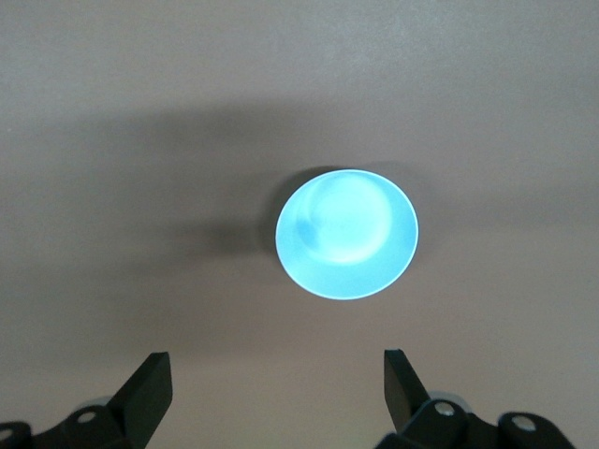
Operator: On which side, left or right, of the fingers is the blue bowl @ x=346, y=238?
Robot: Right.
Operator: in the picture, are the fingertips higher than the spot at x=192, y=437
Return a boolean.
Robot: True.
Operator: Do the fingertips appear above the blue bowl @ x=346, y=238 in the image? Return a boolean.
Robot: False.
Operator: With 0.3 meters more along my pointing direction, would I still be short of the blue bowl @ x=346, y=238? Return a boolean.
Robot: False
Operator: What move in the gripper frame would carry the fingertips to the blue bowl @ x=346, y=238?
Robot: 0.056 meters to the right; 0.026 meters up; 0.193 meters forward.
